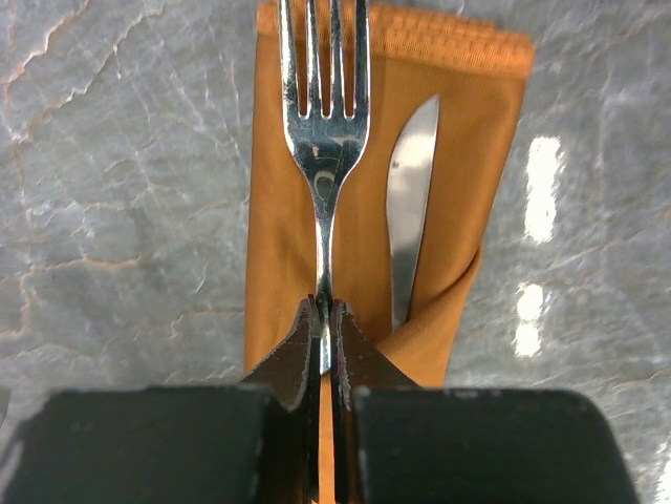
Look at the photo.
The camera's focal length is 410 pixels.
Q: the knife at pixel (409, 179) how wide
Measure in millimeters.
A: 14 millimeters
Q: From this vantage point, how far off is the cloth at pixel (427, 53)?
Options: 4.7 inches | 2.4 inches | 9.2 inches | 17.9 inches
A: 4.7 inches
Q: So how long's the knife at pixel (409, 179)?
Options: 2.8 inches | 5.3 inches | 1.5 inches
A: 2.8 inches
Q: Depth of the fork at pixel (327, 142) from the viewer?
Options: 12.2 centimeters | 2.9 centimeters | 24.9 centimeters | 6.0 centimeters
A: 12.2 centimeters
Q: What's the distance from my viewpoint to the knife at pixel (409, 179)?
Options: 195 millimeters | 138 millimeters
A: 138 millimeters
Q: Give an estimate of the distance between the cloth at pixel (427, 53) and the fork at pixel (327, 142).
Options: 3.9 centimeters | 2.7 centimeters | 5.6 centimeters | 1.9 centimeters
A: 3.9 centimeters
